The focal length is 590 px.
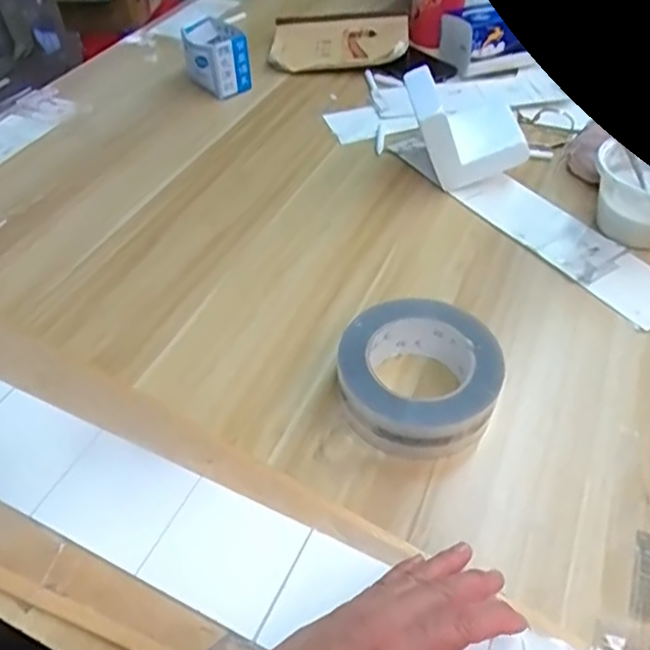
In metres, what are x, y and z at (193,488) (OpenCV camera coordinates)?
(-0.093, 0.115, 0.416)

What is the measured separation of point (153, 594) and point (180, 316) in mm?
237

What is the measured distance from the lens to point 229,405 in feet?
1.53

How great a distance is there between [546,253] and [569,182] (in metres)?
0.13

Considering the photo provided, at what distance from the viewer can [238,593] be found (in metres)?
0.37

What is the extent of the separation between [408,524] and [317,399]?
119 mm

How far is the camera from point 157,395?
0.47m

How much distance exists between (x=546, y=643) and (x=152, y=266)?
0.44 meters

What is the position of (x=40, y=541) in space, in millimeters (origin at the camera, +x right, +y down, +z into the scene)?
(-191, 145, 395)

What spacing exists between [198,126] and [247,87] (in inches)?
4.26

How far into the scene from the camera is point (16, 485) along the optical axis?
1.391 feet

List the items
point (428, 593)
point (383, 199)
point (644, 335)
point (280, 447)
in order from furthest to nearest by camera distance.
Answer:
point (383, 199), point (644, 335), point (280, 447), point (428, 593)

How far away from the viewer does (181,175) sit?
2.211 ft

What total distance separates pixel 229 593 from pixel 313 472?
9.9 centimetres

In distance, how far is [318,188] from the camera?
663 mm

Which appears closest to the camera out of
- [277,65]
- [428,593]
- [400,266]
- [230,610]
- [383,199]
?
[428,593]

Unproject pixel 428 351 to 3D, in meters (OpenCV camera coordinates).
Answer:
(0.086, 0.022, 0.489)

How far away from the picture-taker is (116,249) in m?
0.59

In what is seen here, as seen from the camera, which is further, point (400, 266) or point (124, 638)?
point (400, 266)

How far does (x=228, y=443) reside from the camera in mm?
445

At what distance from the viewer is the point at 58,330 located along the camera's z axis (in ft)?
1.75

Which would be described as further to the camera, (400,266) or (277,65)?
(277,65)

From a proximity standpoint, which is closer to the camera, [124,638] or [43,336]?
[124,638]
